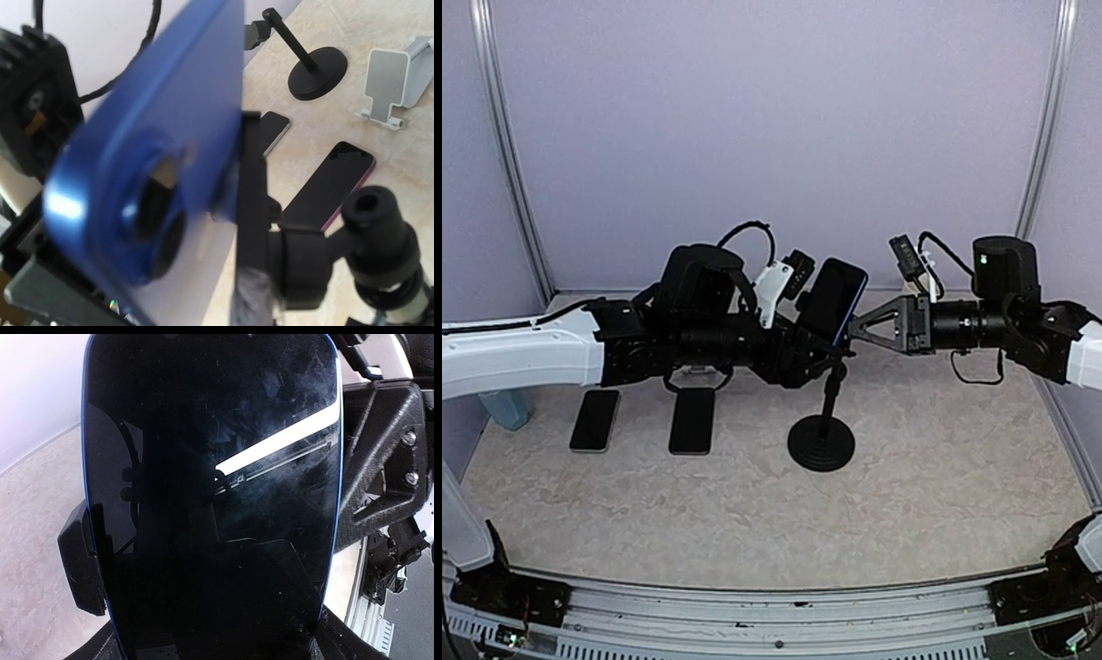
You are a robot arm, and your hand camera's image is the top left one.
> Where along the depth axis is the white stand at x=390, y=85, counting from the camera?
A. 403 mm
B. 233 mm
A.
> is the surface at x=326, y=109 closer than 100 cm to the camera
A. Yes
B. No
A.
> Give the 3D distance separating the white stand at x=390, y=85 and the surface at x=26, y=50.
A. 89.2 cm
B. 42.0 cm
B.
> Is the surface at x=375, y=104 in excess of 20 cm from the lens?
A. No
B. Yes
B.
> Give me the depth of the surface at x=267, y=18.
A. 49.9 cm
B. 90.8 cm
A.
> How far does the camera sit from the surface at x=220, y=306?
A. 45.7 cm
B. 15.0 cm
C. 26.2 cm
A.
